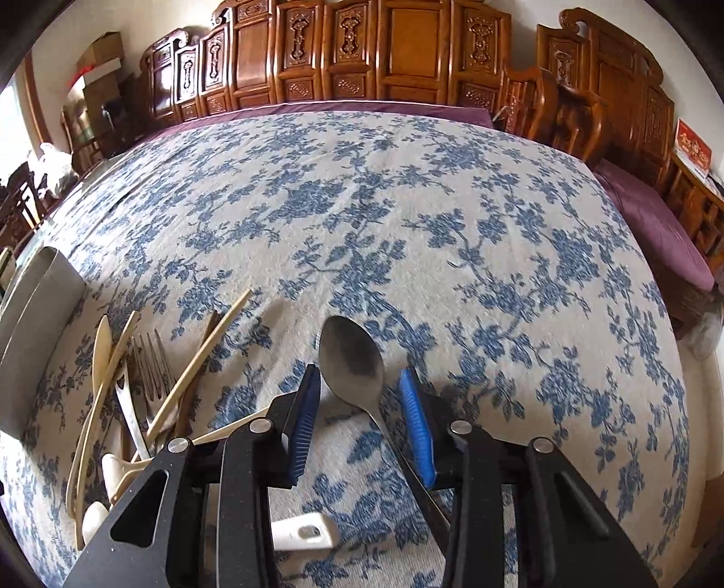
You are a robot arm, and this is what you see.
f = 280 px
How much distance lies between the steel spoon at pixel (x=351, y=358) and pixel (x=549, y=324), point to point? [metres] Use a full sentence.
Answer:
The distance of the steel spoon at pixel (x=351, y=358) from pixel (x=549, y=324) is about 0.121 m.
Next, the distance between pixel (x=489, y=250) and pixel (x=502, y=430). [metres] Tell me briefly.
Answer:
The straight-line distance between pixel (x=489, y=250) and pixel (x=502, y=430) is 0.122 m.
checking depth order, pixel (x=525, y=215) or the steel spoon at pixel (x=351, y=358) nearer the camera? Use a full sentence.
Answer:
Looking at pixel (x=525, y=215) and the steel spoon at pixel (x=351, y=358), the camera sits closer to the steel spoon at pixel (x=351, y=358).
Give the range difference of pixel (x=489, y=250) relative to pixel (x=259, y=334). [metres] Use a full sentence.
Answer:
Relative to the camera, pixel (x=489, y=250) is deeper than pixel (x=259, y=334) by 0.031 m.
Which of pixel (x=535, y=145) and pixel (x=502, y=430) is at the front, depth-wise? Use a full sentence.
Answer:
Pixel (x=535, y=145) and pixel (x=502, y=430) differ in depth, and the closer of them is pixel (x=502, y=430).
